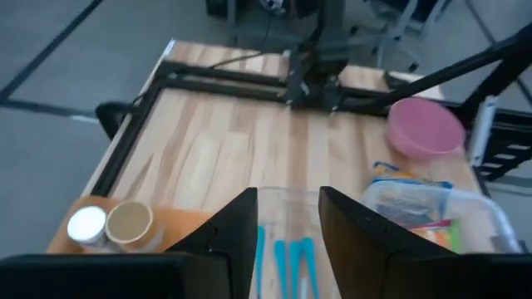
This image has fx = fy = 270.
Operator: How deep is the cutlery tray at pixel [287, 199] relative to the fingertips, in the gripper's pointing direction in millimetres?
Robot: 351
